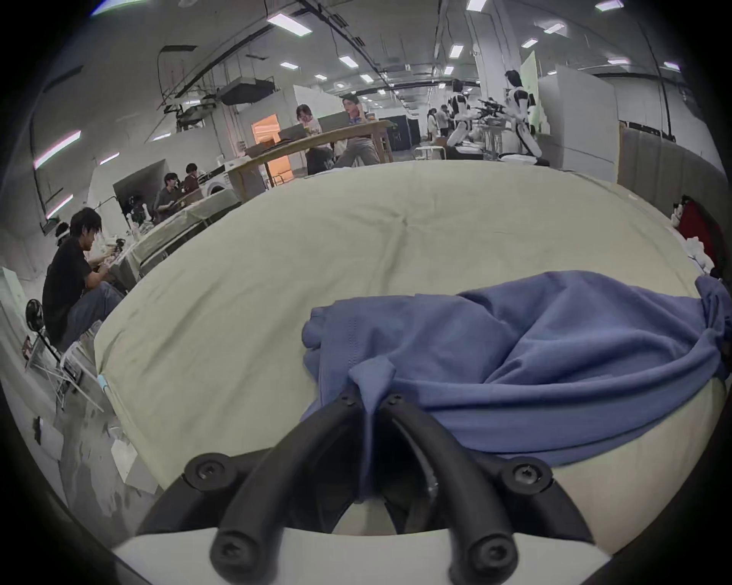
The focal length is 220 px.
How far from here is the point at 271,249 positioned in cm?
31.8

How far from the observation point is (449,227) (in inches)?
10.58

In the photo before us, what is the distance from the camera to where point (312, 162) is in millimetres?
2262

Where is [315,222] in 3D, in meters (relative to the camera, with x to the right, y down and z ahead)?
(-0.094, -0.129, 0.375)

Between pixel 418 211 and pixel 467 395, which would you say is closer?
pixel 467 395

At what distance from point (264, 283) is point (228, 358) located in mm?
108

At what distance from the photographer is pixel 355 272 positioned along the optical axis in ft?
0.730

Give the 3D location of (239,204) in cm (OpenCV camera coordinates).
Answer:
(-119.4, -83.3, 170.9)

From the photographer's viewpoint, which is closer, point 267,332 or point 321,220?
point 267,332

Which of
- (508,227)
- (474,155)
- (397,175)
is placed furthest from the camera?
(474,155)

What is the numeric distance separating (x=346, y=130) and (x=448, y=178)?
4.501ft

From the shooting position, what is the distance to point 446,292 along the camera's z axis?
176mm

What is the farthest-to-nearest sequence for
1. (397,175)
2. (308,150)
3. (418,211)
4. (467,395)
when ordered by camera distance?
(308,150)
(397,175)
(418,211)
(467,395)

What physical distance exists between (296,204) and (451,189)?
401 mm

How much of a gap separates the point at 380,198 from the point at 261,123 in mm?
8151

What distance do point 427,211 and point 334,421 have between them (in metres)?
0.327

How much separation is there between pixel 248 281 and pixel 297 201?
412 millimetres

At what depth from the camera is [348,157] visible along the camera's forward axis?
224.5 cm

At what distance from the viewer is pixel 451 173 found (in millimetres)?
563

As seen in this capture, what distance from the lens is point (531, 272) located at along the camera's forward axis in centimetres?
17.4

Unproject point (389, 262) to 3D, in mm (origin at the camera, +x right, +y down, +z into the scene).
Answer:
(24, -32, 226)

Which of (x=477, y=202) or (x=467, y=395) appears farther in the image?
(x=477, y=202)

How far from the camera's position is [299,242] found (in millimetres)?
316
